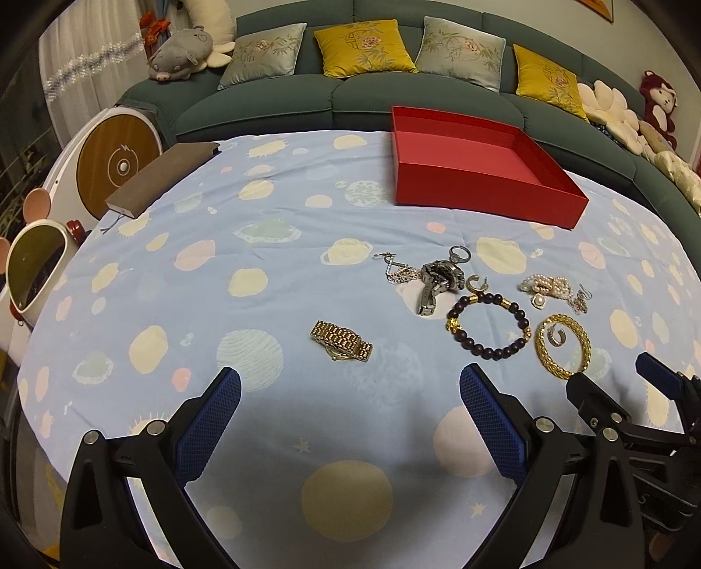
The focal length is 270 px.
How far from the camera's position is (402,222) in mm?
255

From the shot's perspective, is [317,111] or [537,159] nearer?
[537,159]

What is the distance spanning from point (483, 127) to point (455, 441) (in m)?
0.477

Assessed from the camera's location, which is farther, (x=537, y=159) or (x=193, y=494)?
(x=537, y=159)

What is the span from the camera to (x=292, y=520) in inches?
4.36

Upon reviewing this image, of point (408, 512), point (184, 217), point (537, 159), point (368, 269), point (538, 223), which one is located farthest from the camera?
point (537, 159)

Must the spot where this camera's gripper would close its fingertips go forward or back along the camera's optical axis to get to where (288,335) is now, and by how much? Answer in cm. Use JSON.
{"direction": "forward", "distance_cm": 5.4}

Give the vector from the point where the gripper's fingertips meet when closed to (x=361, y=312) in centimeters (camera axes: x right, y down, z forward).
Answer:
(0.7, -2.2, 6.5)

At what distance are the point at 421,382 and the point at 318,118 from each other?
945 mm

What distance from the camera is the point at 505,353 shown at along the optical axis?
16.5 centimetres

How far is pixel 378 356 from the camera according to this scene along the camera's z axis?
175 mm

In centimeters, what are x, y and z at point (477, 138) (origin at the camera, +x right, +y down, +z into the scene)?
(22.2, -27.6, 38.6)

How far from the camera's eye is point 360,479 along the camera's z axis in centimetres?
12.7

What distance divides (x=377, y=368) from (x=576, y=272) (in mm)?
234

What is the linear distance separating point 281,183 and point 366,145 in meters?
0.153

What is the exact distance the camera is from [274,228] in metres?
0.255

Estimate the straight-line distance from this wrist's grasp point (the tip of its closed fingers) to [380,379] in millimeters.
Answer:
43

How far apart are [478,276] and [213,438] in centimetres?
21.6

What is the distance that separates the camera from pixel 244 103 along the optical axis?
785 millimetres

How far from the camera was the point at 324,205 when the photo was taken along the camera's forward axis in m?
0.275

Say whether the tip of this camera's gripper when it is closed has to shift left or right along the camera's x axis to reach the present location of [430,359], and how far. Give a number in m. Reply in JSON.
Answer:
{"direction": "right", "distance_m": 0.052}

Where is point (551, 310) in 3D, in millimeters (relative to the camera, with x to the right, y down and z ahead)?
(173, 14, 189)

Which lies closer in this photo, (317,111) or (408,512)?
(408,512)

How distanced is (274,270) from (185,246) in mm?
120

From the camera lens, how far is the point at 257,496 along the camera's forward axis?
11.9cm

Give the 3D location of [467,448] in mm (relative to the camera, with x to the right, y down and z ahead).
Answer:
(69, 93, 133)

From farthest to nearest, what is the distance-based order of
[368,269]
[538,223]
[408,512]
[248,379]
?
1. [538,223]
2. [368,269]
3. [248,379]
4. [408,512]
